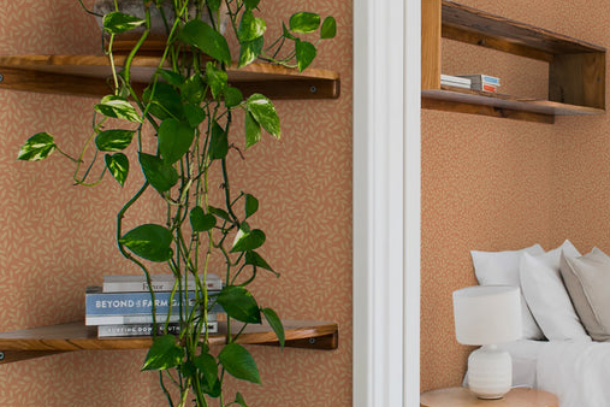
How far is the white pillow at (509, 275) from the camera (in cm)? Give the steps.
Edges: (535, 245), (534, 340)
Real size: about 38.5 cm
Apparent size = sqrt((535 - 534)^2 + (340 - 245)^2) = 95 px
Focal length: about 1190 px
Distance = focal length * real size / apparent size = 1190 * 38.5 / 95 = 482.3 cm
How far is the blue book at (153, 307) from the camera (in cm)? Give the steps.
Edges: (85, 308), (221, 308)
Real size: about 25.7 cm
Apparent size = 221 - 85 = 136 px
Distance = focal length * real size / apparent size = 1190 * 25.7 / 136 = 224.9 cm
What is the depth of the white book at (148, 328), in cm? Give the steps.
Edges: (96, 331), (218, 326)
Real size: about 23.1 cm
Apparent size = sqrt((218 - 96)^2 + (331 - 326)^2) = 122 px
Distance = focal length * real size / apparent size = 1190 * 23.1 / 122 = 225.3 cm
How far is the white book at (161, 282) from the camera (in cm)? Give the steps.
Edges: (103, 283), (222, 281)
Real size: about 22.8 cm
Apparent size = sqrt((222 - 103)^2 + (283 - 281)^2) = 119 px
Distance = focal length * real size / apparent size = 1190 * 22.8 / 119 = 228.0 cm
